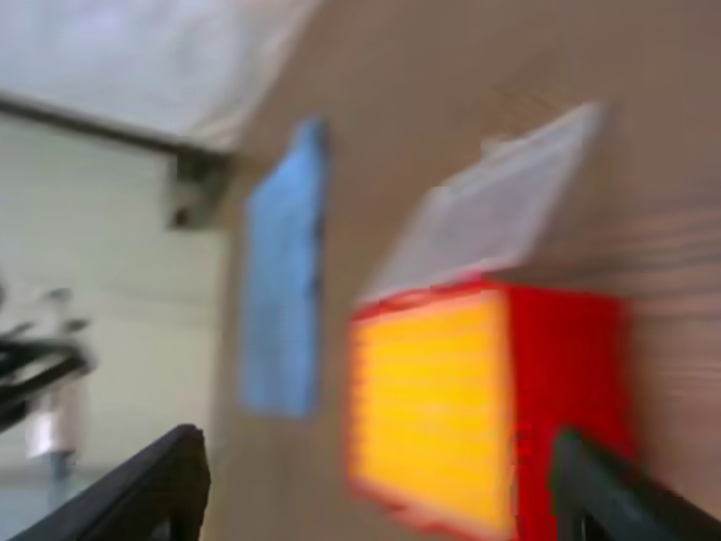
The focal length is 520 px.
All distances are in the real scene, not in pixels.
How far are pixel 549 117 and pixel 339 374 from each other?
278 millimetres

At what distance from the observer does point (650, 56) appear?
19.4 cm

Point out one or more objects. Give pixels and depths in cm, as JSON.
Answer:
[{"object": "box", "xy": [483, 412], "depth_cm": 16.9}]

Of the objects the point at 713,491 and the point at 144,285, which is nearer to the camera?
the point at 713,491

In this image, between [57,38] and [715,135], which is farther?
[57,38]

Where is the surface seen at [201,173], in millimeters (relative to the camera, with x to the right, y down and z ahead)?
(-475, -291, 1568)

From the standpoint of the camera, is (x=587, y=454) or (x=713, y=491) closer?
(x=587, y=454)

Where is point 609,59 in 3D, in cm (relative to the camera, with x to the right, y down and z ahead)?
(10.4, -8.8, 21.2)

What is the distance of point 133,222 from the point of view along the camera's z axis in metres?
1.698

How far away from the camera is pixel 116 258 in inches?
64.62

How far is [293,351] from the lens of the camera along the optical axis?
55.7 cm

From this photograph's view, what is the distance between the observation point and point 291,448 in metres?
0.533

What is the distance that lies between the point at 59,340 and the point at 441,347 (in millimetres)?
406

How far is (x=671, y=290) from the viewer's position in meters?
0.176

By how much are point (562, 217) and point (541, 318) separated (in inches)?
2.95

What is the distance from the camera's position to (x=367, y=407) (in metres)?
0.246

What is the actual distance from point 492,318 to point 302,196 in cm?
43.8

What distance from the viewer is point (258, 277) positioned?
73.8 cm
